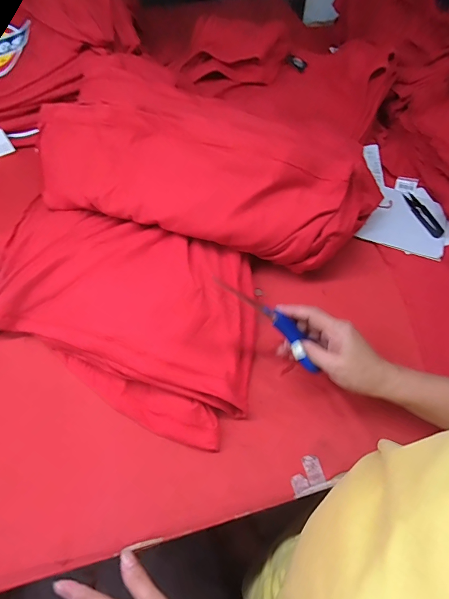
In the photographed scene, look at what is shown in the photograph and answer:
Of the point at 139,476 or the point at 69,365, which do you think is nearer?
the point at 139,476

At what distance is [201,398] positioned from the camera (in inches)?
15.72

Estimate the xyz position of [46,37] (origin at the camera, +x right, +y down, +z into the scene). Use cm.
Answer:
(-30.2, -44.4, 56.8)

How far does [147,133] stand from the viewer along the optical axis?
46.2cm

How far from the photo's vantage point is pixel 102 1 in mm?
550

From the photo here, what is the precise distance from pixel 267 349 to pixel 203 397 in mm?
104

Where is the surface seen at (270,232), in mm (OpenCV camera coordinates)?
(60, -87, 441)

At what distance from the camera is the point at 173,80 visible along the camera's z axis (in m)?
0.551

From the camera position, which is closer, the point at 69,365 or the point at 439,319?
the point at 69,365

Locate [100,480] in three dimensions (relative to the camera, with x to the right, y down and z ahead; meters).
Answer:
(-0.148, 0.216, 0.400)

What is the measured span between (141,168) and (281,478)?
1.439 feet

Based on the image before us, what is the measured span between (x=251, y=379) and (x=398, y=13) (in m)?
0.727

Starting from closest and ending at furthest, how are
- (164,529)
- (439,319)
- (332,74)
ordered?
1. (164,529)
2. (439,319)
3. (332,74)

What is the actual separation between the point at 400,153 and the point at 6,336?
2.374ft

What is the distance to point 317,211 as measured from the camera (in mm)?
437

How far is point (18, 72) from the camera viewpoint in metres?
0.582

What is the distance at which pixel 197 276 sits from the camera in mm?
453

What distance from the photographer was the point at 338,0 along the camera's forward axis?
2.518 feet

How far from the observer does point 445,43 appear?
22.11 inches

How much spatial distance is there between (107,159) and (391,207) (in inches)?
18.24

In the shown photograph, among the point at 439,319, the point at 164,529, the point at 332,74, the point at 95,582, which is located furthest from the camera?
the point at 332,74

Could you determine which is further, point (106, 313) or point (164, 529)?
point (106, 313)

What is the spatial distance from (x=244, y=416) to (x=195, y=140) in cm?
36.4
